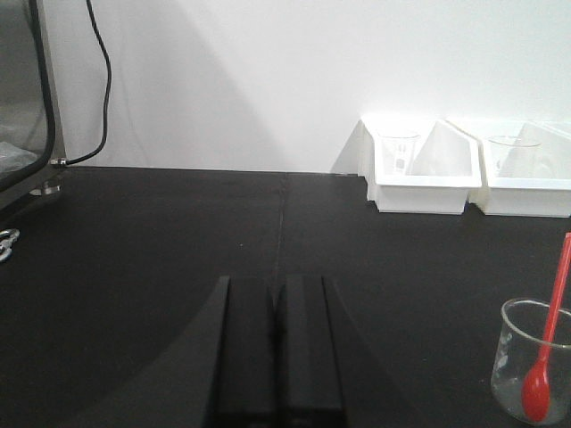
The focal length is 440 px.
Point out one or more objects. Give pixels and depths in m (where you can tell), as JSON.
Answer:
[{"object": "grey cabinet", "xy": [19, 90], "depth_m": 0.662}, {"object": "small glass beaker", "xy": [509, 358]}, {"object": "red spoon", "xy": [539, 392], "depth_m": 0.307}]

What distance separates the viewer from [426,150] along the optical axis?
83.7 cm

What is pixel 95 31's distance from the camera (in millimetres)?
769

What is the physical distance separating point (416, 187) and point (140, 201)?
17.26 inches

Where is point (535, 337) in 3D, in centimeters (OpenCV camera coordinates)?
(19.5, 10.7, 33.1)

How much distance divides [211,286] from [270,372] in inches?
16.26

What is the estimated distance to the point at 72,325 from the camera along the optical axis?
1.364 ft

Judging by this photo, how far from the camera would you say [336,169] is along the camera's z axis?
89.0 centimetres

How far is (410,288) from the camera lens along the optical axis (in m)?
0.485

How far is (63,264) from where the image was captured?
52.2 cm

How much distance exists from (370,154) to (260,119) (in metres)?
0.251

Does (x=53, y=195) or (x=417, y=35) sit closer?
(x=53, y=195)

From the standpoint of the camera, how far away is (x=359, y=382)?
7.5 cm

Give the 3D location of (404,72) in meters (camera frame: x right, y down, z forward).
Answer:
(0.242, -0.228, 0.822)

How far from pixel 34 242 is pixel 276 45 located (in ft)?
1.706

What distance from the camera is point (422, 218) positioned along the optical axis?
0.671m

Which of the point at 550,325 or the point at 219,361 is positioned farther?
the point at 550,325

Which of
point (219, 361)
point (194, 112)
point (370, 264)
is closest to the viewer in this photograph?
point (219, 361)
